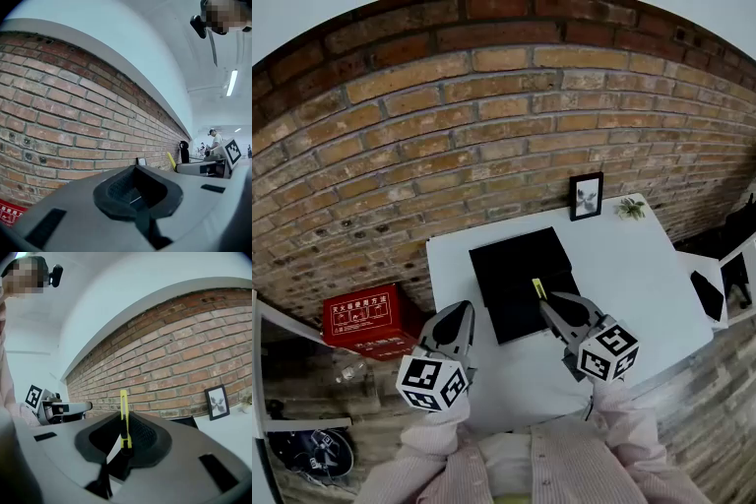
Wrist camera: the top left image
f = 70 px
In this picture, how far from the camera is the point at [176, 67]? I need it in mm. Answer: 1103 mm
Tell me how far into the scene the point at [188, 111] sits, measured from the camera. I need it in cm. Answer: 155.5 cm
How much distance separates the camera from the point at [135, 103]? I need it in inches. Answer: 22.2 in
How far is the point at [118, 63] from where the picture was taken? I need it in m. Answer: 0.366 m
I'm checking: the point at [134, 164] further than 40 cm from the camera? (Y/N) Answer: Y
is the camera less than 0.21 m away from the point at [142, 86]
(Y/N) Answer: N
